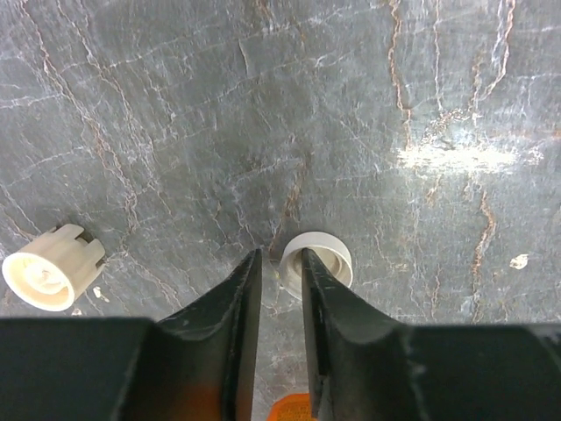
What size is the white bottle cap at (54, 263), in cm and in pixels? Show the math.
Actual size ~ 3.7 cm
Edges: (22, 299), (79, 237)
Size in the image = sqrt((79 - 22)**2 + (299 - 237)**2) = 84 px
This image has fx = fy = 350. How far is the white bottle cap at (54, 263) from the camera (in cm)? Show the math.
Distance = focal length * actual size / size in the image = 350 * 3.7 / 84 = 15.4 cm
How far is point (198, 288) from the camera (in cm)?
17.1
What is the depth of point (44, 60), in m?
0.126
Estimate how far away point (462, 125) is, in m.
0.116
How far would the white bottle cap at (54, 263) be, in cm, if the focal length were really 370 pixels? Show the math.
Distance = focal length * actual size / size in the image = 370 * 3.7 / 84 = 16.3 cm
